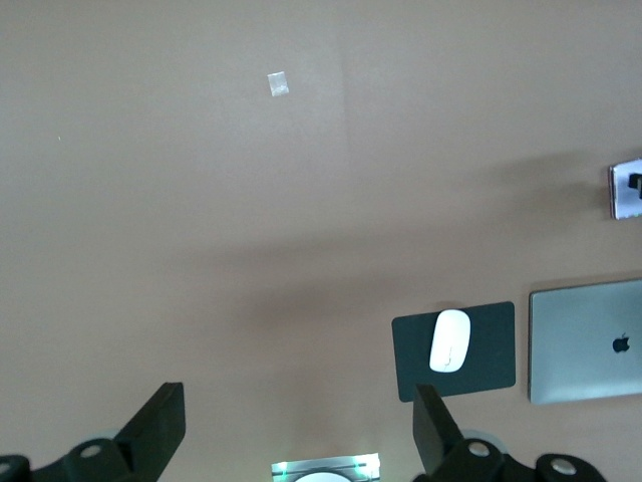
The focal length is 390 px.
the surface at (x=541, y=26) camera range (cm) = 54.5
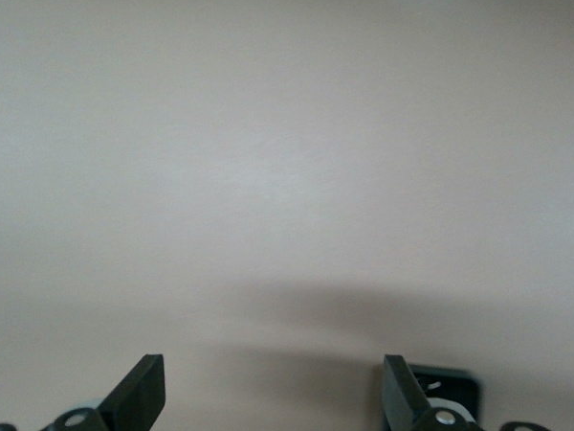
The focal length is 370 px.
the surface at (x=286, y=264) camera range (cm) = 30.2
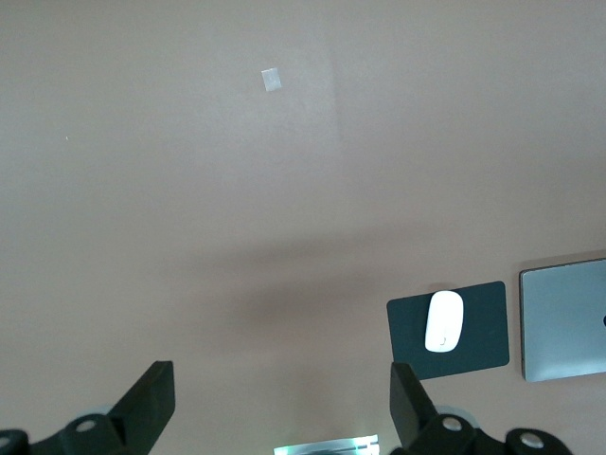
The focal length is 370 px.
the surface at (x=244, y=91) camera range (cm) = 55.5
